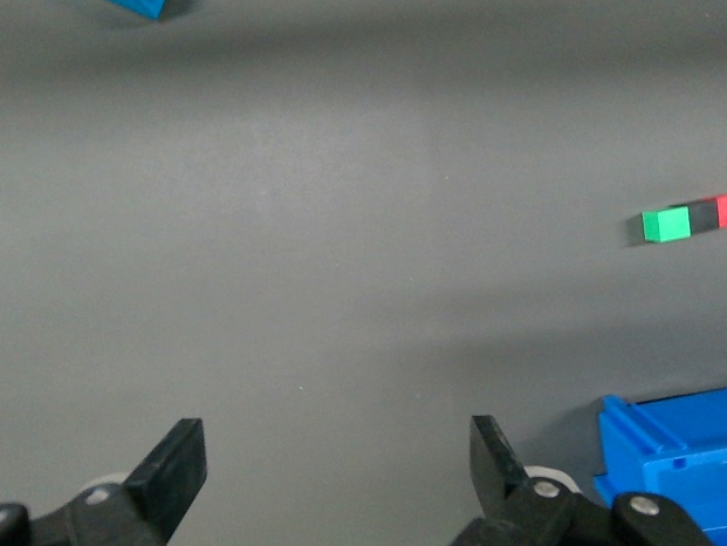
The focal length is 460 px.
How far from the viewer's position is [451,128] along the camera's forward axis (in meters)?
0.565

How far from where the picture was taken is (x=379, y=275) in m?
0.597

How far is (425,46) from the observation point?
0.552 metres

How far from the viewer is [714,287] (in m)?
0.580

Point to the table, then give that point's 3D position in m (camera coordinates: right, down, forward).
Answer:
[336, 449], at (-0.038, 0.248, 0.635)

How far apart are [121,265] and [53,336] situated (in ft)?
0.480

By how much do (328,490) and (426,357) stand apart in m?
0.241

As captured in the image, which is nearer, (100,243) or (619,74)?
(619,74)

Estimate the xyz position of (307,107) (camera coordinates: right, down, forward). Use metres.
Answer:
(-0.070, -0.208, 0.569)

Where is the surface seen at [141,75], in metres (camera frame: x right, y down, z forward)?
(-0.280, -0.249, 0.572)

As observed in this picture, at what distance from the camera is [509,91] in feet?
1.823

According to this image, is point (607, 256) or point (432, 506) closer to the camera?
point (607, 256)

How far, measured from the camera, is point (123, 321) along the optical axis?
622mm

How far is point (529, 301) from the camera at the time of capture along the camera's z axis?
0.593 metres

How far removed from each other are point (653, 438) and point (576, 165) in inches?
13.31

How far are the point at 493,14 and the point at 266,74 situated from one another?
0.286m

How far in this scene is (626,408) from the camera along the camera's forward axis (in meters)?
0.580
